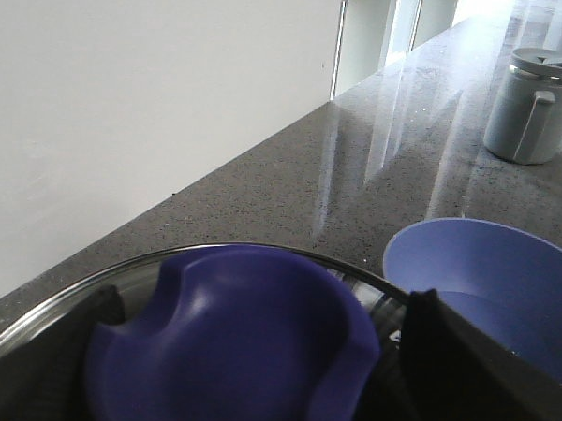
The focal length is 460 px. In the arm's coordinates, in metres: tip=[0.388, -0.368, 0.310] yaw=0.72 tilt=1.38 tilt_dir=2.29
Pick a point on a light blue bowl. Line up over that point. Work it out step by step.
Light blue bowl: at (496, 273)
Spot straight below the gripper: (265, 320)
Offset right in the picture ~ 0.184 m
Offset up in the picture ~ 0.193 m
Picture right, in the arm's axes = (cos(yaw), sin(yaw)) = (cos(0.72), sin(0.72)) = (0.752, 0.659)
Picture up, in the arm's axes = (-sin(yaw), cos(yaw)) = (-0.659, 0.752)
Move = offset right * picture right + offset up * picture up = 0.184 * (0.752, 0.659) + 0.193 * (-0.659, 0.752) = (0.011, 0.266) m
Target = tip + move = (0.388, -0.368) + (0.011, 0.266) = (0.399, -0.102) m
Length of the move = sqrt(0.011**2 + 0.266**2) = 0.266 m
Lined up to begin with (within 0.02 m)? 0.266 >= 0.02, so no
